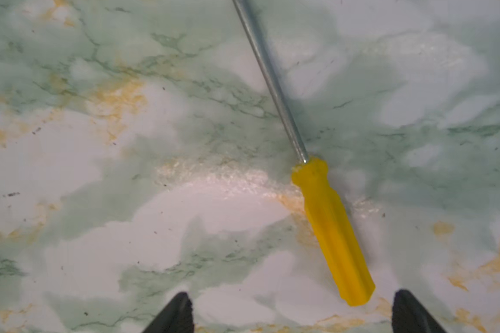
how much further forward from fingertips to the screwdriver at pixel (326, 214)
A rough figure will do. Answer: 4 cm
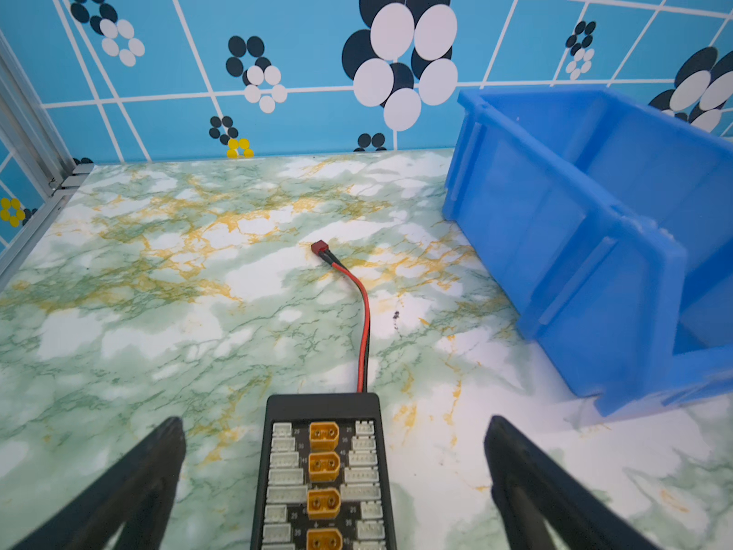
how much further forward from fingertips to the blue bin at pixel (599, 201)
A rough figure will do. Answer: 10 cm
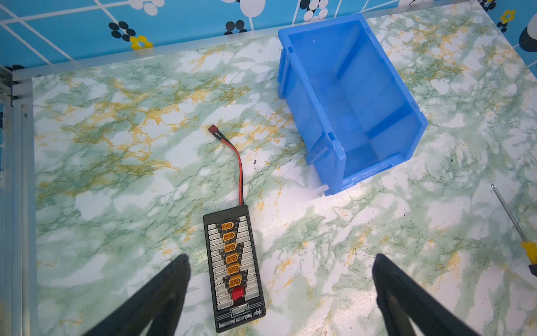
how much further forward from fingertips to the blue bin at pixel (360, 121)
A rough figure will do. Answer: 31 cm
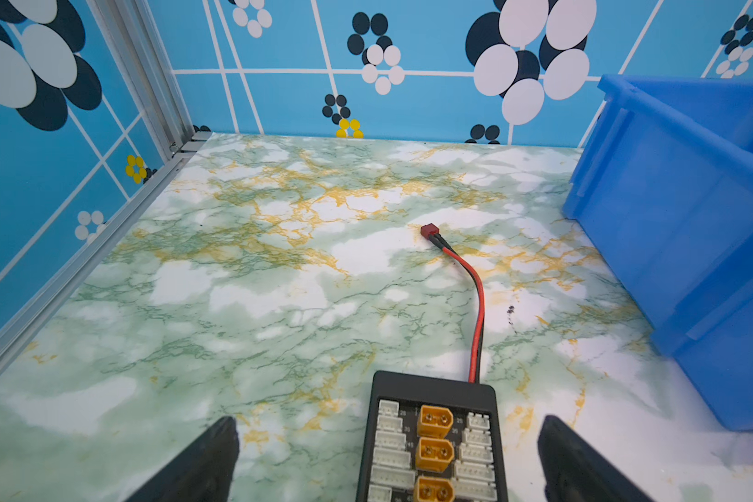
how much further forward from fingertips to the blue bin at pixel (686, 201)
A rough figure will do. Answer: 13 cm
